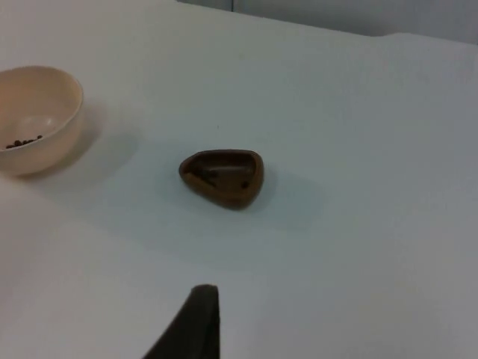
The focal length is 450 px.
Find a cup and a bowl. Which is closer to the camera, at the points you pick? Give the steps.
Cup: at (222, 177), depth ~ 51.1 cm
Bowl: at (33, 119), depth ~ 57.3 cm
Comparison: 51.1 < 57.3
Closer: cup
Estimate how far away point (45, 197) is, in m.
0.503
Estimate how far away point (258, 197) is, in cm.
49.6
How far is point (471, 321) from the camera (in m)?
0.398
